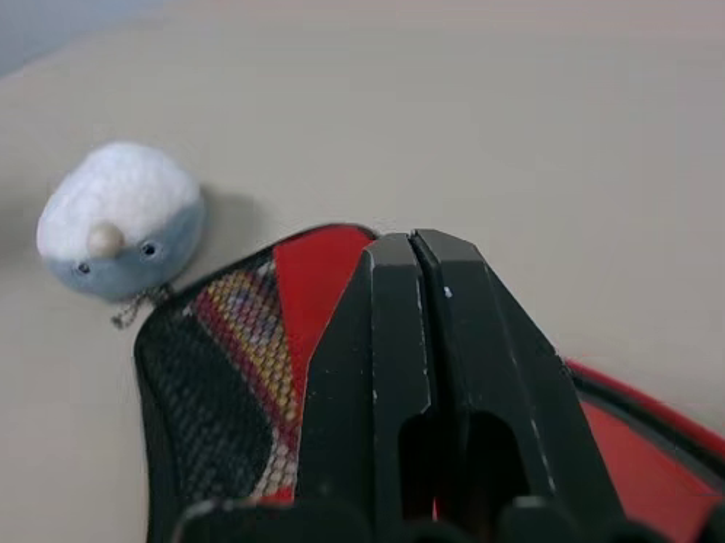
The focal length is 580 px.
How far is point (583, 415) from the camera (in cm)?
6.0
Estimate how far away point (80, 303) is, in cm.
26.9
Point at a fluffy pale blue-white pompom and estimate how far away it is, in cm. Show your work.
Position in the image: (121, 226)
Edge pixels: (64, 282), (178, 168)
Size in the image = sqrt((178 - 64)^2 + (282 - 168)^2) = 161 px
Actual size ≈ 7.1 cm
Distance = focal length * actual size / size in the image = 580 * 7.1 / 161 = 25.6 cm
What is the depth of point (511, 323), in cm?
6.9
